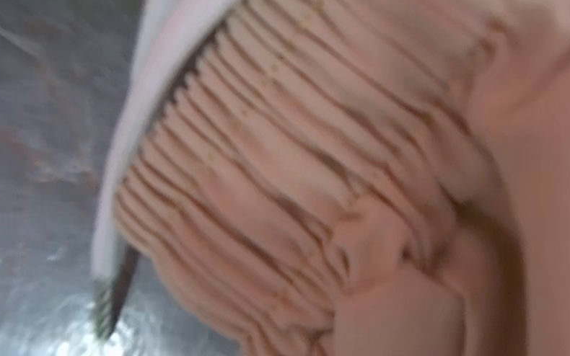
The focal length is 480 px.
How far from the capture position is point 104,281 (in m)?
0.107

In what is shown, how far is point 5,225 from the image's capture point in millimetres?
107

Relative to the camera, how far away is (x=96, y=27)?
101 mm

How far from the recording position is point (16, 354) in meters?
0.111

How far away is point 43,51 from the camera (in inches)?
3.99

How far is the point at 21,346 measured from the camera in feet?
0.363

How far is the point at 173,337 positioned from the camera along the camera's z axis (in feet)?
0.362

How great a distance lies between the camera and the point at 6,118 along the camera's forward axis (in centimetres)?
10.3
